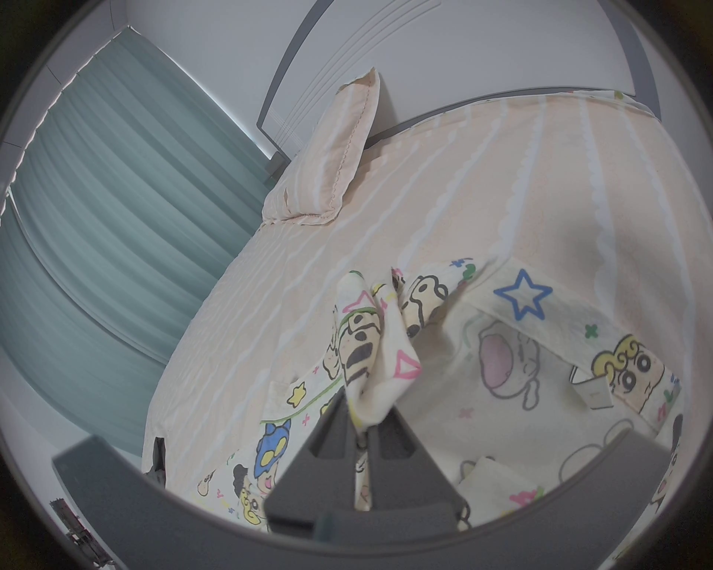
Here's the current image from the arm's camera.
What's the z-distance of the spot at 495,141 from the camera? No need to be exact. 0.20 m
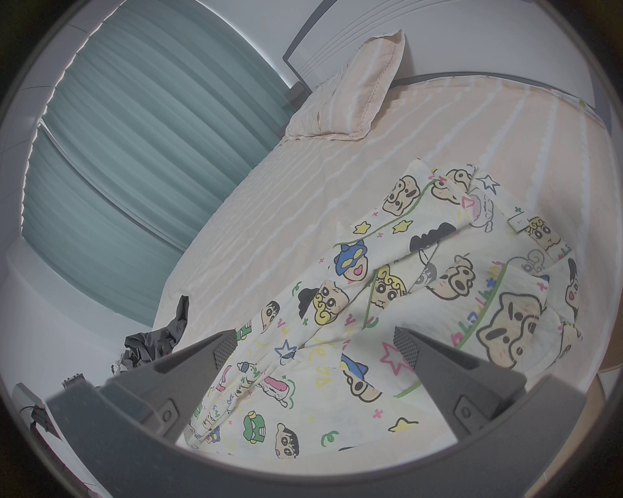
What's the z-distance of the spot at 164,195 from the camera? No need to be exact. 1.14 m
